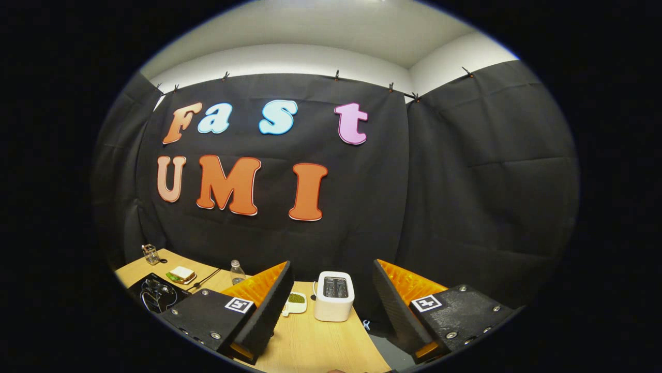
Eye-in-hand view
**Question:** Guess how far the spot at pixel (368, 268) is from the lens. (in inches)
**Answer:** 33.2 in.

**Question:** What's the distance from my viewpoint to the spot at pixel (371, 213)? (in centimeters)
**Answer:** 81.3 cm.

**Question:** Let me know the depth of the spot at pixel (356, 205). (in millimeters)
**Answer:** 809 mm.

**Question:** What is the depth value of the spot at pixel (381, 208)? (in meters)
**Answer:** 0.817 m.

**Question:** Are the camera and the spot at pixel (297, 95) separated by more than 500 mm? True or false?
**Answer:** True.

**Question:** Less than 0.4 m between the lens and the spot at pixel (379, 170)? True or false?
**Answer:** False.

